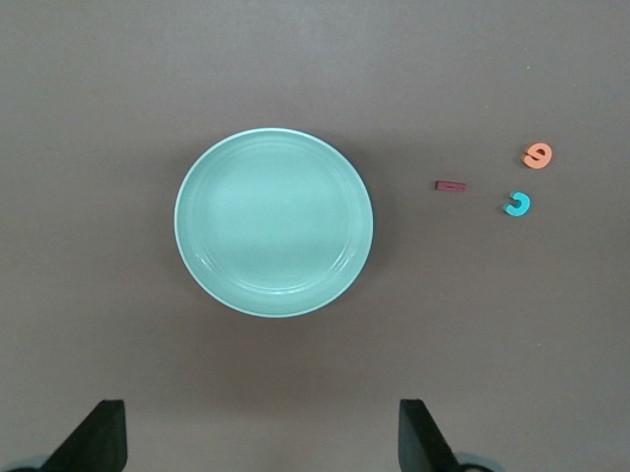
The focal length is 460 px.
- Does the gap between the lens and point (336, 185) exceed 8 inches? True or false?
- True.
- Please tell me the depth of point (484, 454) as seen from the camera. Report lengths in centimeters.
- About 58.5 centimeters.
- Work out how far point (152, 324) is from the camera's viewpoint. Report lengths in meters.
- About 0.516 meters.
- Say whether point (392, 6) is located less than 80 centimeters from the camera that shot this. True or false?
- True.
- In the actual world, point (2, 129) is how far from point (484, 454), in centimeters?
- About 66.0 centimeters.
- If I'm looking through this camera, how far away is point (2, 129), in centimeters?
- About 44.3 centimeters.
